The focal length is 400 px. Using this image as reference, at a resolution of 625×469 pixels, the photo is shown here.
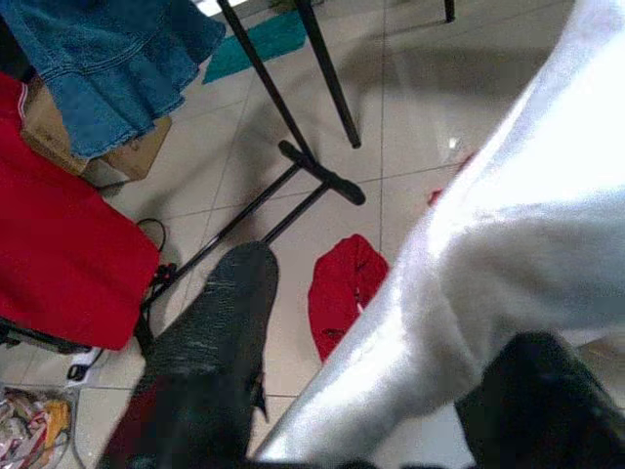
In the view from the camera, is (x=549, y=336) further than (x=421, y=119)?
No

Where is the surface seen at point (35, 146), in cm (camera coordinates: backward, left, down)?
(-109.3, 78.2, -24.8)

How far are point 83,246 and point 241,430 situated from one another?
0.88 metres

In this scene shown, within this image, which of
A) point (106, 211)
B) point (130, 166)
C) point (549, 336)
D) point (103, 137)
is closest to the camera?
point (549, 336)

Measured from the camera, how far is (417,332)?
6.5 cm

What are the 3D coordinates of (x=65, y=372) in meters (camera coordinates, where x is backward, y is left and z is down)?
(-1.015, 0.647, 0.358)

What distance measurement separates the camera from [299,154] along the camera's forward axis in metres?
1.07

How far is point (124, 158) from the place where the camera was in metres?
1.30

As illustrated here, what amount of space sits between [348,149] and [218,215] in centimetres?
40.8

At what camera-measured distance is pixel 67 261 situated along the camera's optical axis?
774 millimetres

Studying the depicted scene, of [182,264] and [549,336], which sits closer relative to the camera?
[549,336]

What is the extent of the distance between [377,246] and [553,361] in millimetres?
814

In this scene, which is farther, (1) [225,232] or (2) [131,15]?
(1) [225,232]

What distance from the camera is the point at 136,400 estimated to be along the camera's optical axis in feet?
0.20

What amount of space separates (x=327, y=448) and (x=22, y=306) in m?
0.82

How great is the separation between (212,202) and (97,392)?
1.865 ft

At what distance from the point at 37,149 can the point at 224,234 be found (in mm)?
590

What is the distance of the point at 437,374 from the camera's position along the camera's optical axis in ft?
0.21

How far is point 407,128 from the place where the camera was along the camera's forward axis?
1019mm

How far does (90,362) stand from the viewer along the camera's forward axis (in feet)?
3.17

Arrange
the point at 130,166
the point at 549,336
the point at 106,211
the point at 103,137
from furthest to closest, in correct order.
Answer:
the point at 130,166, the point at 106,211, the point at 103,137, the point at 549,336

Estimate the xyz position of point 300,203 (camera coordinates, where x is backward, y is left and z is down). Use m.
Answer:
(-1.023, 0.039, -0.080)

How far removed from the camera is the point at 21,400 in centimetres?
89.7
